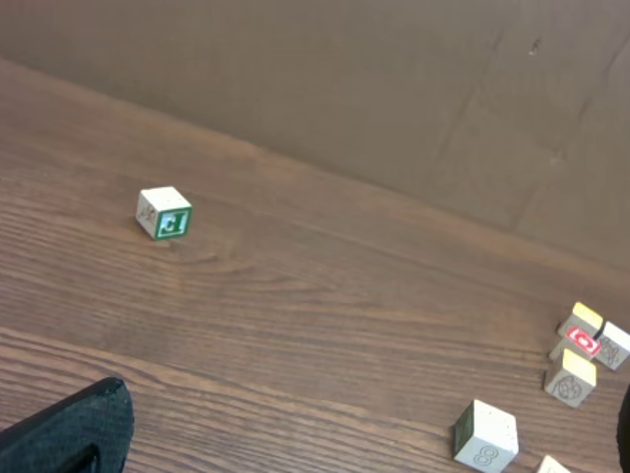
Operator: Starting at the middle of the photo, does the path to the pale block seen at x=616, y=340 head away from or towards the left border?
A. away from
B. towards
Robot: A
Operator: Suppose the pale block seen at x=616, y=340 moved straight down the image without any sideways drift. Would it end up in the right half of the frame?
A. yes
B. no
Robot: A
